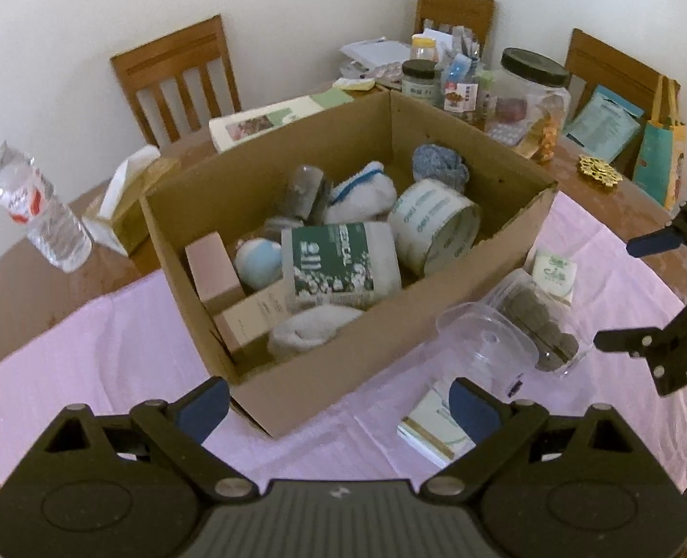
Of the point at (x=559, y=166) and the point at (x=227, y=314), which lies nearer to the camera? The point at (x=227, y=314)
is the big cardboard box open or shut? open at the top
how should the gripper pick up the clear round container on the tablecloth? grip it gently by the sides, since thin clear plastic could crack or squash.
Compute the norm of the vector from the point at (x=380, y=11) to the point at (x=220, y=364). 152.5 cm
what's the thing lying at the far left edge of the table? a clear plastic bottle
